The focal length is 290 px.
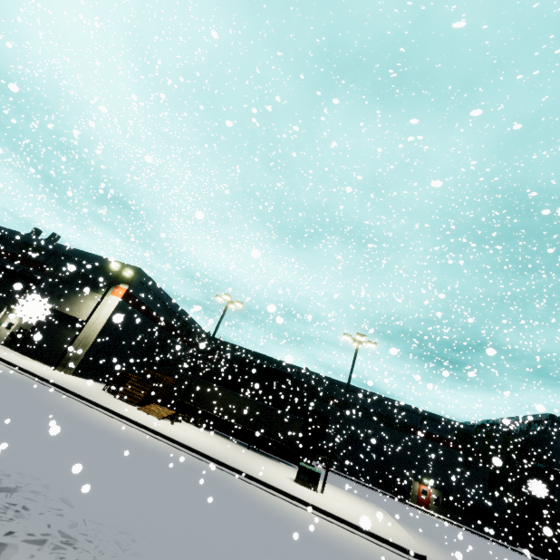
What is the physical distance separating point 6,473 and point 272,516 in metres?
8.27

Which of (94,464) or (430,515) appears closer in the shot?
(94,464)

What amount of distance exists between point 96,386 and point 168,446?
13261mm

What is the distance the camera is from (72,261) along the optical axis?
3023 cm

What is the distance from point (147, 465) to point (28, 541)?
21.3ft

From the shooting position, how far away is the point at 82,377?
25478 mm

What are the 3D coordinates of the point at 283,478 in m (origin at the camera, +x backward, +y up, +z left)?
(-16.72, -11.56, -0.17)

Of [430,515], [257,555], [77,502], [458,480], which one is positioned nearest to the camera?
[77,502]

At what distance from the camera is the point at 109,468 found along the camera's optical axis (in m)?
8.56

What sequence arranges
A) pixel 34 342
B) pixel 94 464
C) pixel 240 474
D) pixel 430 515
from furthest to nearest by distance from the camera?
pixel 430 515
pixel 34 342
pixel 240 474
pixel 94 464

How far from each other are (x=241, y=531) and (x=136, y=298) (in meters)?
25.9

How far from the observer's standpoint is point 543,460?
3780 centimetres

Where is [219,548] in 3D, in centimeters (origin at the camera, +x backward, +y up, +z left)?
(-661, -619, 139)

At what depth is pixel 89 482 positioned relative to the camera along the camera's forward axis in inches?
284

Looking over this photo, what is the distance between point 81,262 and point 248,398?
22.3 m

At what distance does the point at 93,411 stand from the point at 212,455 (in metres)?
6.78

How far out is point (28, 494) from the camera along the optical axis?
5.65 meters

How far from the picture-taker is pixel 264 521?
31.2ft

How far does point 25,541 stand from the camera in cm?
441

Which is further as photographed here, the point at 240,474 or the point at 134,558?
the point at 240,474

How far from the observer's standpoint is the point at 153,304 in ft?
106

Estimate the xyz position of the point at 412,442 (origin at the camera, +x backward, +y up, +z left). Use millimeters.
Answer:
(-37835, -21258, -17225)

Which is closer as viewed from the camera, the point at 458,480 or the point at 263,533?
the point at 263,533
